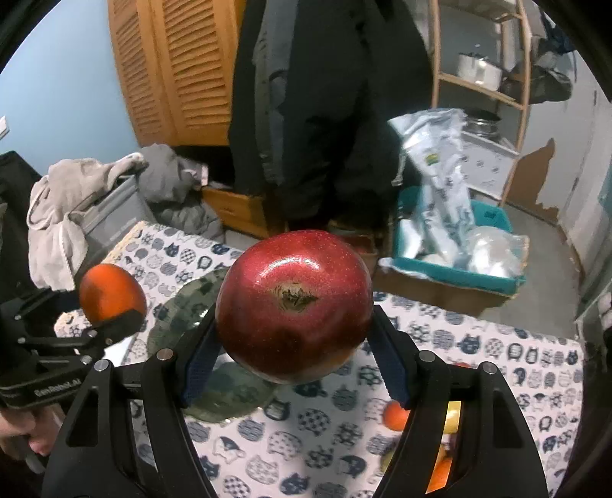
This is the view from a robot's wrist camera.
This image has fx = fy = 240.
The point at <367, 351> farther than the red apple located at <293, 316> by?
about 228 millimeters
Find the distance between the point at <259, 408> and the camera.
about 258 millimeters
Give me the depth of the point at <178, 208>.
about 852 millimeters
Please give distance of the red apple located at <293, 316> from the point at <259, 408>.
about 268 millimeters
